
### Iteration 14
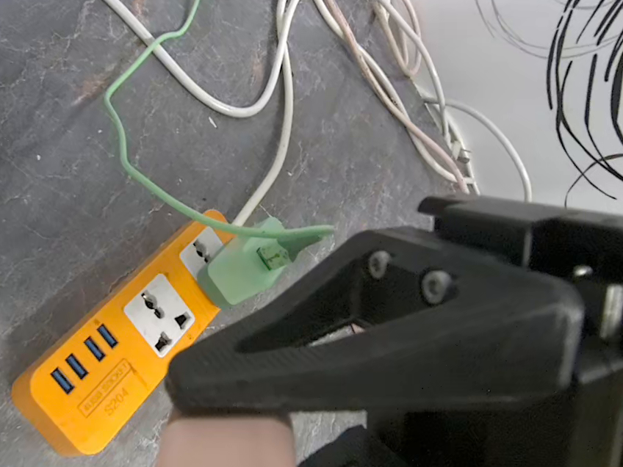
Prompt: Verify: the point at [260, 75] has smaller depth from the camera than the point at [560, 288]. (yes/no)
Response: No.

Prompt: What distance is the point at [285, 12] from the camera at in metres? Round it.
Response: Approx. 0.48 meters.


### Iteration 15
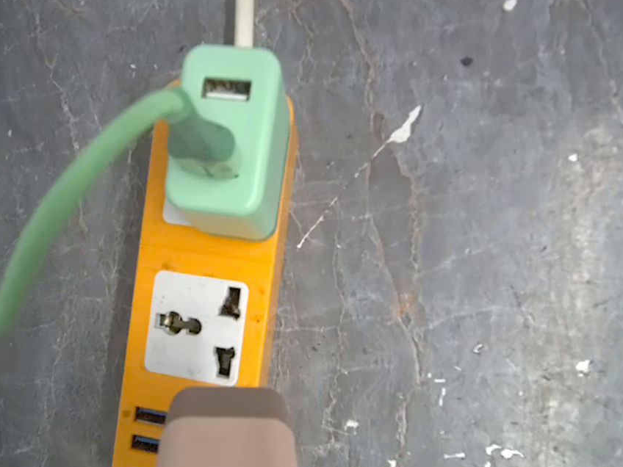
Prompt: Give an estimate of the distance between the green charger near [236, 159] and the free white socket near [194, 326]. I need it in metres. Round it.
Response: Approx. 0.07 meters.


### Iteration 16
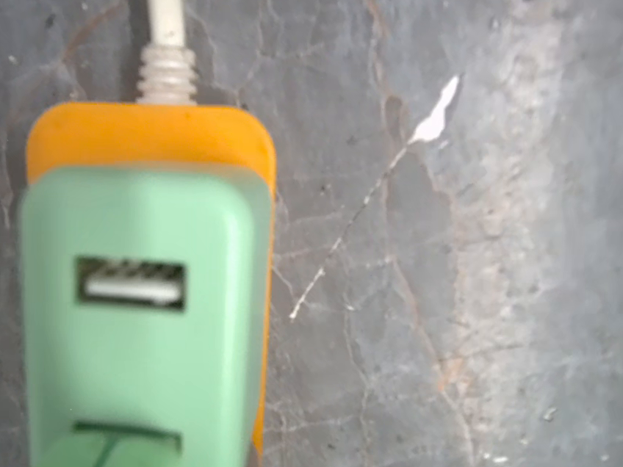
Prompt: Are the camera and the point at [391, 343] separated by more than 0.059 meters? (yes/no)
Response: Yes.

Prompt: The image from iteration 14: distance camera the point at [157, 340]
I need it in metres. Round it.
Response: Approx. 0.26 meters.


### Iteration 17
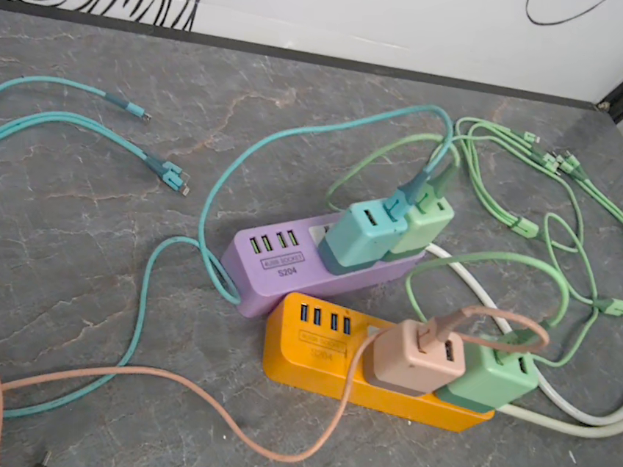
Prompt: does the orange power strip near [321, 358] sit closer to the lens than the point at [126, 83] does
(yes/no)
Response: Yes.

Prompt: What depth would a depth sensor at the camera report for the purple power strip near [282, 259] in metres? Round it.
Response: Approx. 0.34 meters.

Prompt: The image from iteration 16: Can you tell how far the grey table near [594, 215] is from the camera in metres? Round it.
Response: Approx. 0.14 meters.

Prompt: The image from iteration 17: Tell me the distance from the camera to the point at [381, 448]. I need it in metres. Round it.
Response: Approx. 0.33 meters.

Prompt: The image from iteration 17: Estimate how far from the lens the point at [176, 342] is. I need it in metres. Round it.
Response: Approx. 0.30 meters.

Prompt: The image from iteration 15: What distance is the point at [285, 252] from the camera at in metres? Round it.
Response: Approx. 0.20 meters.

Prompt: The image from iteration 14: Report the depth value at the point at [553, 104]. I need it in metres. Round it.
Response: Approx. 0.67 meters.

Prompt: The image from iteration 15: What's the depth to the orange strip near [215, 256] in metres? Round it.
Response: Approx. 0.17 meters.

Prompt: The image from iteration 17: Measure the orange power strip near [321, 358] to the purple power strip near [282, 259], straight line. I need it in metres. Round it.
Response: Approx. 0.07 meters.

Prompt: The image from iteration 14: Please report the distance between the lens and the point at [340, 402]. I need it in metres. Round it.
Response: Approx. 0.10 meters.

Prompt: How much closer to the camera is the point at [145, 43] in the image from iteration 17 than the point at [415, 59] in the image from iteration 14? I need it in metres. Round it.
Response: 0.23 meters.

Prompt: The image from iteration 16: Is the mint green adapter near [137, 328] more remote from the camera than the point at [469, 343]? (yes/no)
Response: No.

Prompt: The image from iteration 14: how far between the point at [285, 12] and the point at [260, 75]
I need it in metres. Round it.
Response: Approx. 0.08 meters.

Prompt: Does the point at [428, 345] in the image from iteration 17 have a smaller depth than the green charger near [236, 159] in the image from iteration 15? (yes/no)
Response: No.

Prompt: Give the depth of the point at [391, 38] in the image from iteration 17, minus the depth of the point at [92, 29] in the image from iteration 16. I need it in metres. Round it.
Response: 0.48 meters.

